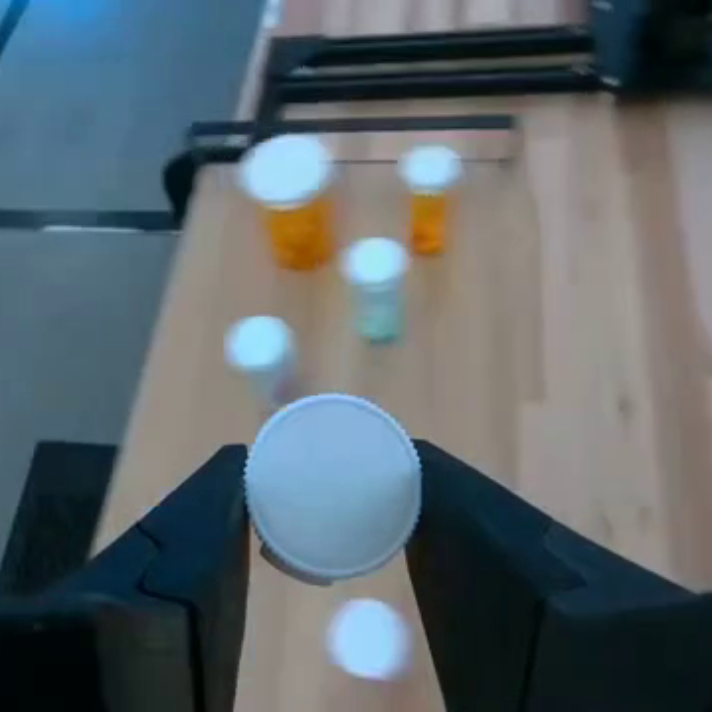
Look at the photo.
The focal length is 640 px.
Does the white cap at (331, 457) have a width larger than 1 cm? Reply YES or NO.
YES
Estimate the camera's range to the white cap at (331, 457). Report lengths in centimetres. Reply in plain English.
Looking through the camera, the white cap at (331, 457) is about 9.0 cm away.
